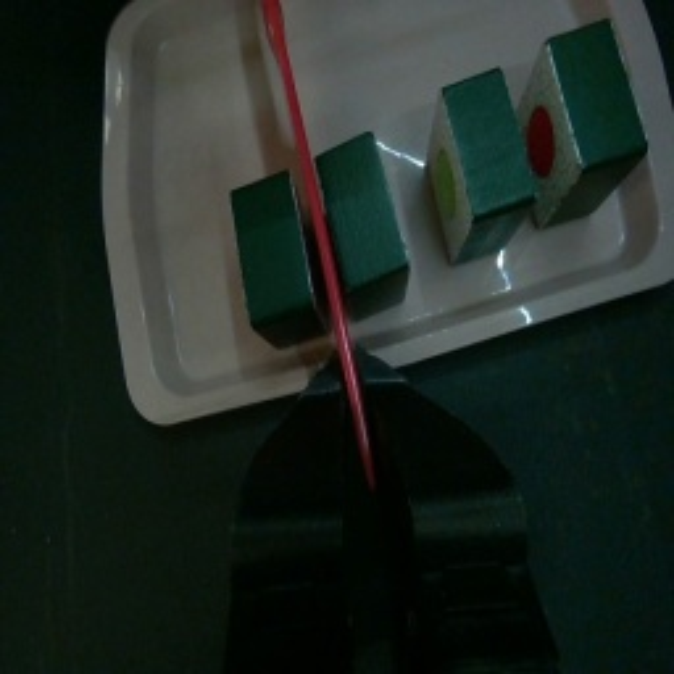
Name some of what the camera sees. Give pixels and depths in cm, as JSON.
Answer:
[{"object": "green sushi roll", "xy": [364, 225], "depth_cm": 13.5}, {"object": "white tray", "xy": [188, 346], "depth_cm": 17.8}]

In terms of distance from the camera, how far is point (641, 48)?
6.76 inches

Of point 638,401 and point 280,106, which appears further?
point 280,106

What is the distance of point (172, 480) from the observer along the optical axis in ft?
0.556

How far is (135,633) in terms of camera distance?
0.160 m

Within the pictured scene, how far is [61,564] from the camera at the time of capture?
16.7 centimetres

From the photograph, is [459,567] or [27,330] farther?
[27,330]

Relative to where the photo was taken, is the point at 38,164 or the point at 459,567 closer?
the point at 459,567

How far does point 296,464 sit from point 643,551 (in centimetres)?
14.5

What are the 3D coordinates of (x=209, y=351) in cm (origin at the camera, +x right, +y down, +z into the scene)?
(-5.5, 0.5, 17.7)

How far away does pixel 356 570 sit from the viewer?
15.5 cm

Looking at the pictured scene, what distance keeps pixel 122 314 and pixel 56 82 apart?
11.3cm

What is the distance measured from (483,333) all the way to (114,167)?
0.545 feet

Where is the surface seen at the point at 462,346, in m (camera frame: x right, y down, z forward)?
(0.047, 0.003, 0.157)

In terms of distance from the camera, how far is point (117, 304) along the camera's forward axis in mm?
172

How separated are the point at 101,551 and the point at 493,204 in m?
0.181

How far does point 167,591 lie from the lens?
162 mm

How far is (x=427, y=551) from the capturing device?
73mm
